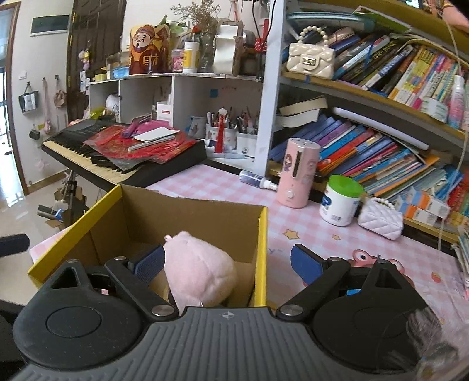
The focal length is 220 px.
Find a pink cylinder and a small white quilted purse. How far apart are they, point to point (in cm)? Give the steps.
Pink cylinder: at (302, 155), depth ≈ 46.9 cm
Small white quilted purse: at (307, 58), depth ≈ 44.8 cm
Gap in the image plane ≈ 25.7 cm
Depth gap = 46.9 - 44.8 = 2.1 cm
Distance = sqrt(gap in the image plane^2 + depth gap^2) = sqrt(25.7^2 + 2.1^2) = 25.8 cm
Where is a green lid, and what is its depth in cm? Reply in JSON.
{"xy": [344, 185], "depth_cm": 45.5}
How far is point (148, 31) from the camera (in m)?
0.674
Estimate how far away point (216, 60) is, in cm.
50.9
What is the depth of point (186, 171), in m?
0.671
